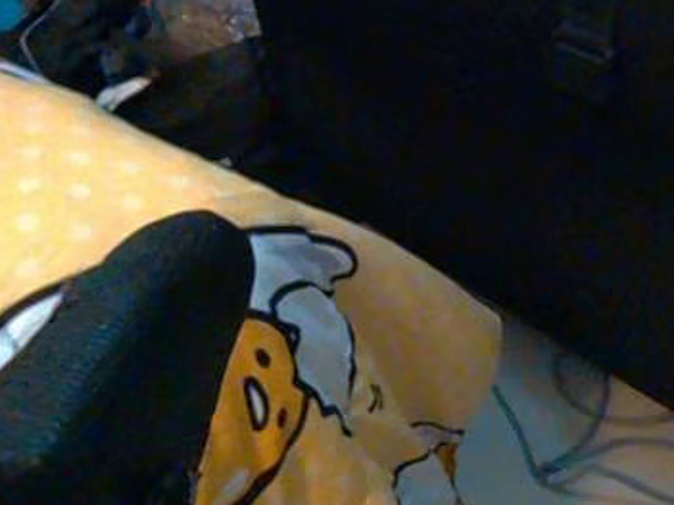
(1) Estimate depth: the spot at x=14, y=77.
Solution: 20 in or so.
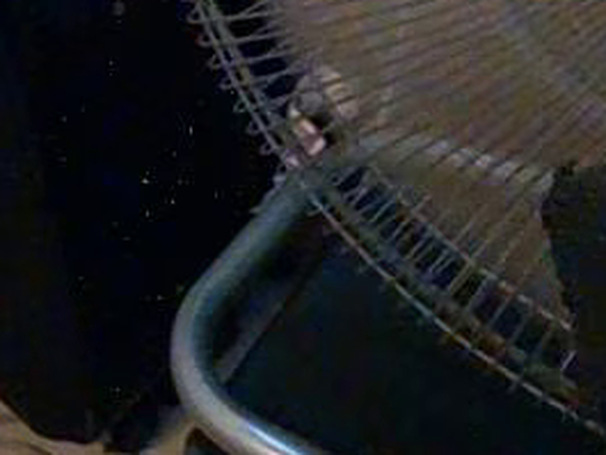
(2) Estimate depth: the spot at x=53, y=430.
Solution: 31 in or so.
